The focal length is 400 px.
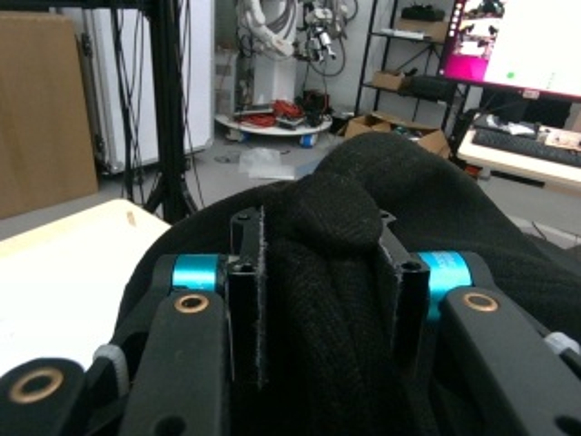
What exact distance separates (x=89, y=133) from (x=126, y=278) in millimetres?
1727

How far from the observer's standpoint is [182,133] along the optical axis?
1.51 meters

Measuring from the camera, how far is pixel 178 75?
139.4 cm

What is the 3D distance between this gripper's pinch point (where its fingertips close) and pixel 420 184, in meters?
0.07

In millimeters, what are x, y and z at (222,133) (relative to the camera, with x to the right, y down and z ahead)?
(-554, -681, 3159)

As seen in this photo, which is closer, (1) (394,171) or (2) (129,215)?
(1) (394,171)

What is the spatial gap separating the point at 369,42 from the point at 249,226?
3.44 meters

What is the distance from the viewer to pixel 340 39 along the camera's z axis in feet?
10.74

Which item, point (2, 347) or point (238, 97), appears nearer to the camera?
point (2, 347)

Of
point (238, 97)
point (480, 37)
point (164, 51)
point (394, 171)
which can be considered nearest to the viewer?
point (394, 171)

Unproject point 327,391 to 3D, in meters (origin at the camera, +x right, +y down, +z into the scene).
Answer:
(0.007, 0.035, 0.079)

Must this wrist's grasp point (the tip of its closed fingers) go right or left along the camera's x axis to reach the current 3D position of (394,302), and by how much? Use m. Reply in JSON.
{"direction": "right", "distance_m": 0.019}

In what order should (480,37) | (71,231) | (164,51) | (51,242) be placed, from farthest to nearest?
(480,37) → (164,51) → (71,231) → (51,242)

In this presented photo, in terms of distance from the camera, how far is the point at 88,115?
1995 millimetres

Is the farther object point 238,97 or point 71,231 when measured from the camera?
point 238,97

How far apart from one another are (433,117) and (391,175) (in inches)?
123.80

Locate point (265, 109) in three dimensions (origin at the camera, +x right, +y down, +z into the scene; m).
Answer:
(-0.197, -0.847, 3.088)

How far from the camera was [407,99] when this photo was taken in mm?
3127

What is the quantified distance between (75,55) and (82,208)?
29.07 inches

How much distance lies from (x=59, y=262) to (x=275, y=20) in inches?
102.36

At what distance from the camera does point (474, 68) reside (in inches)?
59.34

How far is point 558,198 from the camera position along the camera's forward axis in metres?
1.62

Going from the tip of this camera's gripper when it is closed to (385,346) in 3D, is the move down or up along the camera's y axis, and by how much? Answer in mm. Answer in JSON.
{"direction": "down", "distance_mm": 21}

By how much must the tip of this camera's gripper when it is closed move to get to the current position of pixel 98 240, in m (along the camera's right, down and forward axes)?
(-0.352, 0.035, 0.586)

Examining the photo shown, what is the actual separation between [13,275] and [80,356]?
22.3 cm

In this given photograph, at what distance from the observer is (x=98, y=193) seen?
83.54 inches

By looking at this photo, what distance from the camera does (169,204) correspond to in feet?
5.37
